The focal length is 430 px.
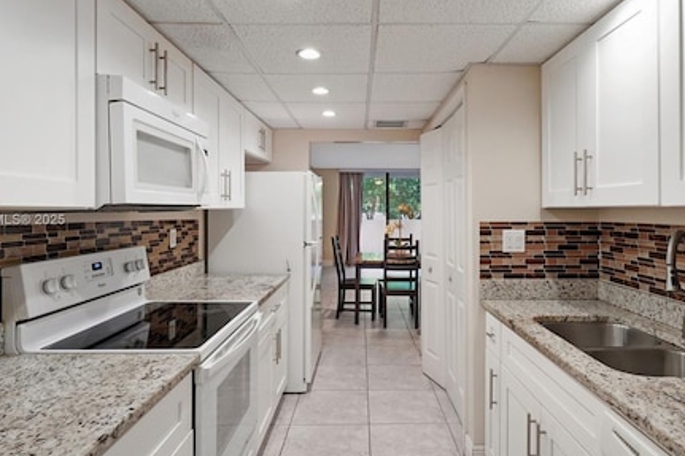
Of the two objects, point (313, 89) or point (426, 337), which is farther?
point (426, 337)

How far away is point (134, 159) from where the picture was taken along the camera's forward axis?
4.98 feet

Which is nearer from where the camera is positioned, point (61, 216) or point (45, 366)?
point (45, 366)

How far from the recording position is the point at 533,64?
222cm

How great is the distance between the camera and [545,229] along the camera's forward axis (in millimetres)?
2251

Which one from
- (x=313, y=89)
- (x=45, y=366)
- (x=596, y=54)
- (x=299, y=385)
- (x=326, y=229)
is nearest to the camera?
(x=45, y=366)

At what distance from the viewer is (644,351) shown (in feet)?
5.15

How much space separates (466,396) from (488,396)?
0.93ft

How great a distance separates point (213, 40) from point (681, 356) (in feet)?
7.49

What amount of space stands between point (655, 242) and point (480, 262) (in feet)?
2.60

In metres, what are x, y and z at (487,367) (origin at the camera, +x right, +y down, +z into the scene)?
(0.75, 0.72, 2.19)

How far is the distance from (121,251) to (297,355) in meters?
1.62

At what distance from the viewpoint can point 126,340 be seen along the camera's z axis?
1.65 meters

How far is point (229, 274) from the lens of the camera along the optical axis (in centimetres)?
328

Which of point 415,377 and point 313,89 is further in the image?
point 415,377

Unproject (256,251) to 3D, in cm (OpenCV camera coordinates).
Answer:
(-63, 18, 330)

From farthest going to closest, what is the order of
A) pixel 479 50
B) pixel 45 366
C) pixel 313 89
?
pixel 313 89, pixel 479 50, pixel 45 366

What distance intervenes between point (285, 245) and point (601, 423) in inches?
96.7

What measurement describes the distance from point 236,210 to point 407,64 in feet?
5.64

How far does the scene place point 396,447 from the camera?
249 cm

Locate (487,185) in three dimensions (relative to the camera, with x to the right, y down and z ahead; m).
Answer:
(0.78, -0.23, 2.25)

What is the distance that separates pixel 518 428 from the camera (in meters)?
1.77

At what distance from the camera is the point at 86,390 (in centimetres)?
118
